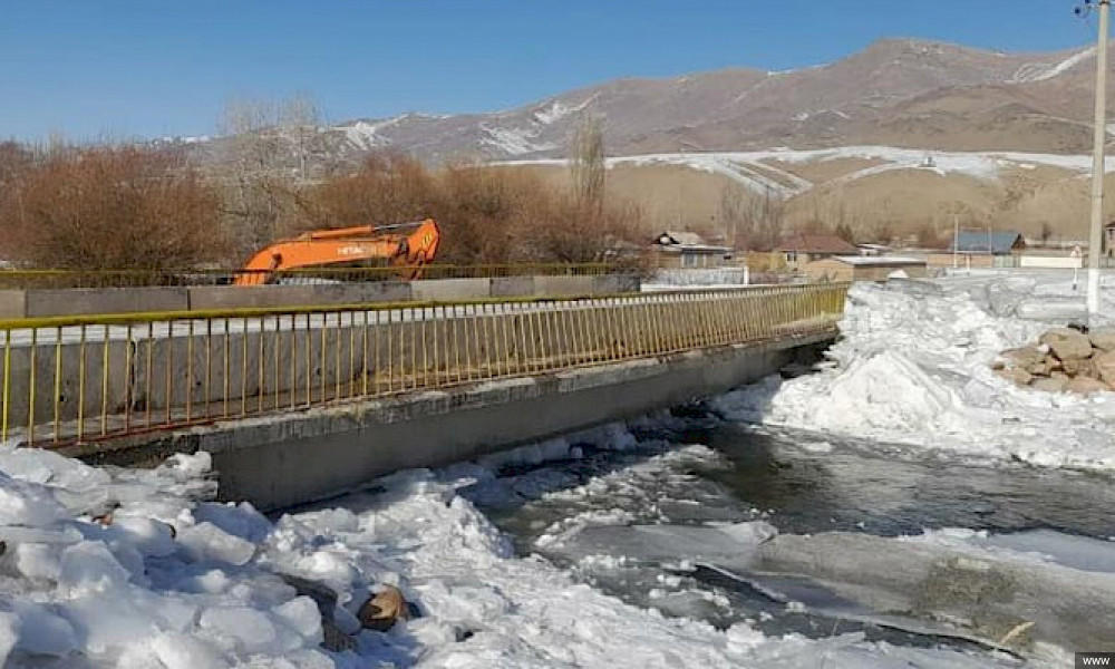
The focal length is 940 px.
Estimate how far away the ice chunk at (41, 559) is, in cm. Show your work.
Opposite edges: (14, 562), (60, 562)
True size ≈ 25.3 cm
Size in pixels = 60 - 14 = 46 px
Depth = focal length · true size / size in pixels = 940 · 25.3 / 46 = 517.0 cm
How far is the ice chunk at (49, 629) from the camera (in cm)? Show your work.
Opposite edges: (16, 633), (76, 633)
True size ≈ 30.2 cm
Size in pixels = 76 - 16 = 60 px
Depth = focal length · true size / size in pixels = 940 · 30.2 / 60 = 473.1 cm
